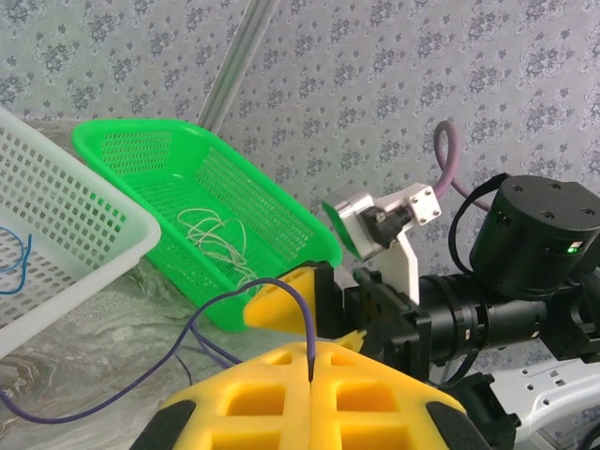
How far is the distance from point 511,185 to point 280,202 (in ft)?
1.452

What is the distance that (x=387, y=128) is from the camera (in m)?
0.730

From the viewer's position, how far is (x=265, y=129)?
87.2cm

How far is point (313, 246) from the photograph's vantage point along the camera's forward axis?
615 mm

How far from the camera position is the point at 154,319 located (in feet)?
1.417

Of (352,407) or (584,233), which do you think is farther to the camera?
(584,233)

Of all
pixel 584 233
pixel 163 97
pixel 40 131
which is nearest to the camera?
pixel 584 233

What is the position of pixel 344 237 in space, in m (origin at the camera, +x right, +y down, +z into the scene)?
(0.025, 0.007, 0.228)

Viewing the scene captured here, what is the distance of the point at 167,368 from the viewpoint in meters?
0.394

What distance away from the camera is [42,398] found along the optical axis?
1.033 ft

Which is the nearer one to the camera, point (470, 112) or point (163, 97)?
point (470, 112)

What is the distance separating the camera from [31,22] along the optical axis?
0.526 metres

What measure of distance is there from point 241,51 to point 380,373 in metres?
0.891

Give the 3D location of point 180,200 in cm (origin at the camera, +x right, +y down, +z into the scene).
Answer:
(-21.1, -4.3, 62.6)

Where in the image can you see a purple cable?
[232,292]

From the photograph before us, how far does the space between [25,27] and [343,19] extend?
538mm

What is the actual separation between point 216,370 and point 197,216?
27.5 cm

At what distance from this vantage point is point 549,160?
60.6 cm
